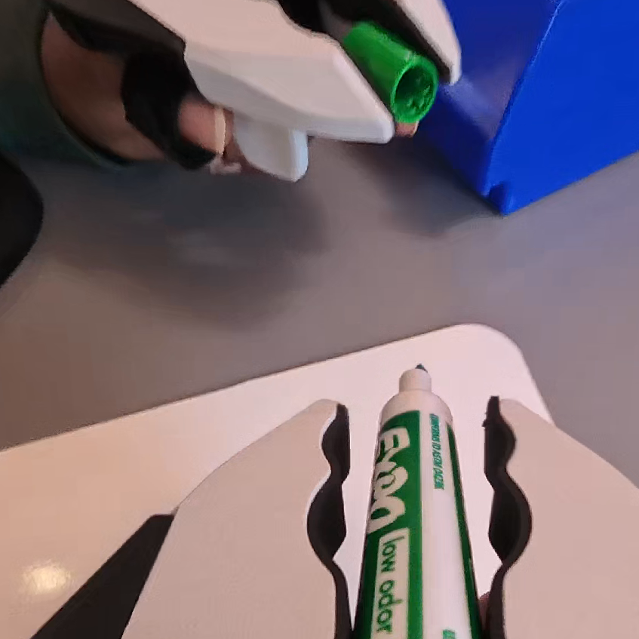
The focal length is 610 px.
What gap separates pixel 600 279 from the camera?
258 millimetres

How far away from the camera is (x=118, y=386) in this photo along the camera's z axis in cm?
25.7

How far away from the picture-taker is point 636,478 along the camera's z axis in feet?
0.662

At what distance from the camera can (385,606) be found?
71 mm

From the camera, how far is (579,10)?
20.3 centimetres

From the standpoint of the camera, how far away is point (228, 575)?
80mm
